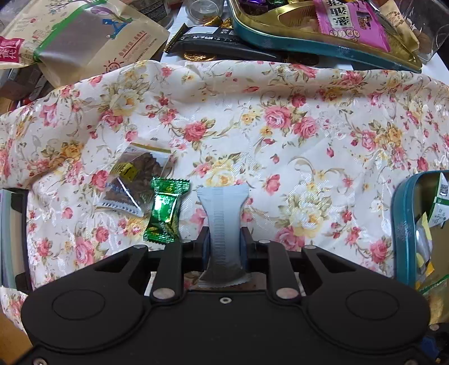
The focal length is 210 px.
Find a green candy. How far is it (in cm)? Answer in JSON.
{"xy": [162, 230], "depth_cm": 16.4}
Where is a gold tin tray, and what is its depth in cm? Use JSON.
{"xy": [287, 20], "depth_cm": 16.2}
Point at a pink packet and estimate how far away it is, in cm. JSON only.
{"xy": [339, 24], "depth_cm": 16.4}
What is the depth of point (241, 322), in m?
0.049
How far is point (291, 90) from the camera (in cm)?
18.4
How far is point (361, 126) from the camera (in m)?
0.189
